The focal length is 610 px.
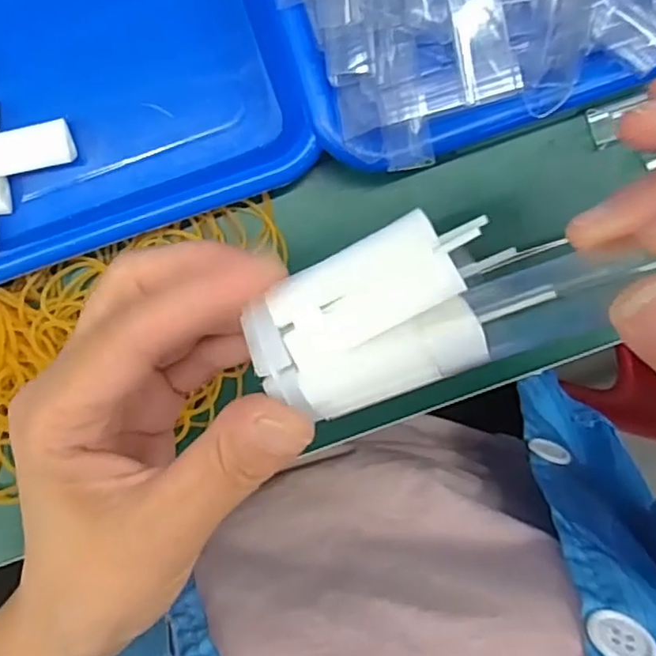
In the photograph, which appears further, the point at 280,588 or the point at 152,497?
the point at 280,588

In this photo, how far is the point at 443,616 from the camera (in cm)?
23.9

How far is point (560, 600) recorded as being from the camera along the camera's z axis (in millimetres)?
241

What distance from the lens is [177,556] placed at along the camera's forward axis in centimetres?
15.8

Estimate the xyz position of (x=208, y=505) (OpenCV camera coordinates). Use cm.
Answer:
(-3.2, 4.5, 15.8)

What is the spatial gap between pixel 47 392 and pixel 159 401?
0.051 m

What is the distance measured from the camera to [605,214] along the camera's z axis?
0.153 meters

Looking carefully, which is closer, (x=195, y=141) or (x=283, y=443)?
(x=283, y=443)

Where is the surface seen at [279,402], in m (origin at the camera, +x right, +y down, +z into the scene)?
(-0.013, 0.018, 0.154)

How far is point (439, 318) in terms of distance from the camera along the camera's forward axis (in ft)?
0.504

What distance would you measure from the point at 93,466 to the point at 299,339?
6.8 cm

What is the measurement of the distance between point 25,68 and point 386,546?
0.273 m

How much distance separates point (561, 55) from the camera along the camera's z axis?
0.243 m

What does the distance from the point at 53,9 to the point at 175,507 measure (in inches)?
9.32

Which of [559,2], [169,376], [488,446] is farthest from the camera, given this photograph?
[488,446]

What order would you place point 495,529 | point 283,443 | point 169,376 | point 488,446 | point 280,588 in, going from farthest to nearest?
point 488,446, point 495,529, point 280,588, point 169,376, point 283,443

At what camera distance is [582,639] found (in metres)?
0.225

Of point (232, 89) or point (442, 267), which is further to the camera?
point (232, 89)

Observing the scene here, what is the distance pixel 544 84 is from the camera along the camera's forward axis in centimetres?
24.8

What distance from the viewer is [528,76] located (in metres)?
0.246

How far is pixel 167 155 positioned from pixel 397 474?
192 millimetres

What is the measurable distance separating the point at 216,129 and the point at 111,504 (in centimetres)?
17.4

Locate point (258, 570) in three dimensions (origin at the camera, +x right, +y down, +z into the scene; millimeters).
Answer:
(-32, 103, 271)
